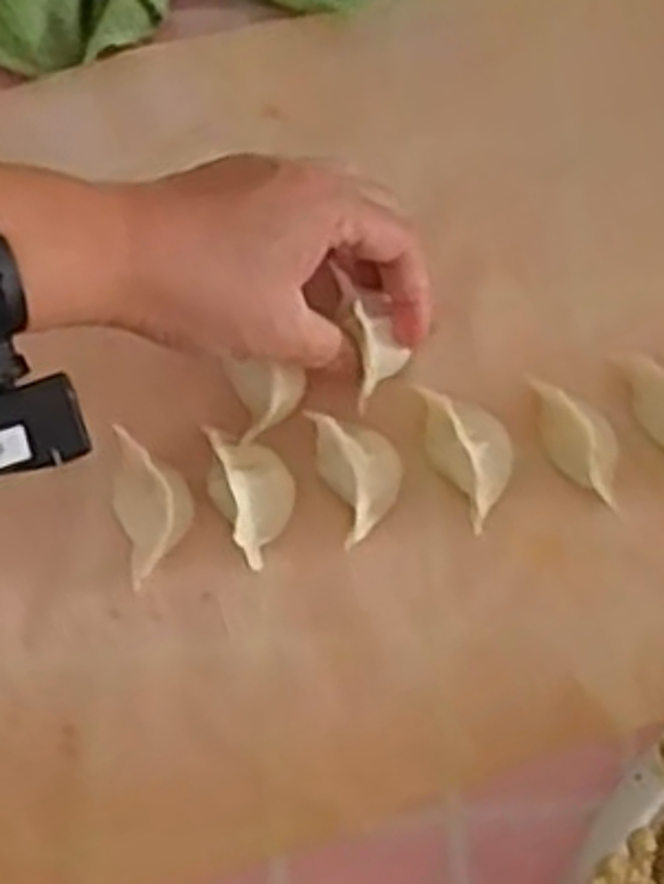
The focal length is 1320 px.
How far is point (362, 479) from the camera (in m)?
0.501
